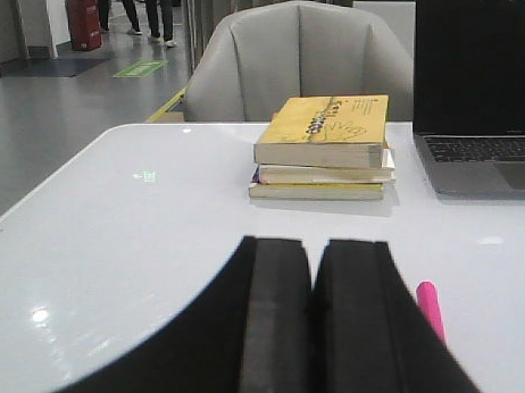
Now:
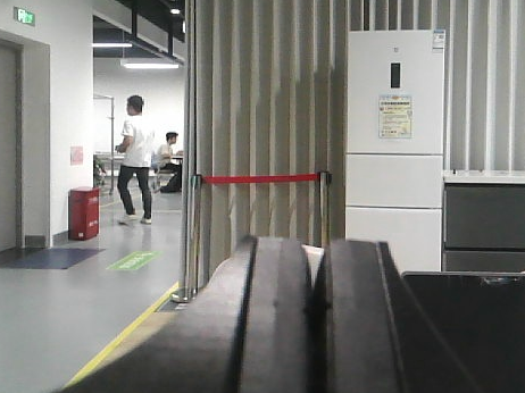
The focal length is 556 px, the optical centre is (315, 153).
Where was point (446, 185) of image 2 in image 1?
out of view
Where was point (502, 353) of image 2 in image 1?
[518, 73]
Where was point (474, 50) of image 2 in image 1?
out of view
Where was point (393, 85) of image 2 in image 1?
out of view
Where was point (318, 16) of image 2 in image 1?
out of view
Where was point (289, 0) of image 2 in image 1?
out of view
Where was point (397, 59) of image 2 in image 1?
out of view
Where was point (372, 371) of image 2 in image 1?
on the gripper
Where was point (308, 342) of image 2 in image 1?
on the gripper
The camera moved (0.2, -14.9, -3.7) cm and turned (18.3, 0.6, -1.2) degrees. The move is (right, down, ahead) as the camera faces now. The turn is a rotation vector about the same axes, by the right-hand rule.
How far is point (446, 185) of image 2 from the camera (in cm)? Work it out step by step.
Same point in image 1: out of view, so can't triangulate
Estimated depth ≈ 358.0 cm
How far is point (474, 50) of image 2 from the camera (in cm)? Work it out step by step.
Same point in image 1: out of view, so can't triangulate
Estimated depth ≈ 418.2 cm
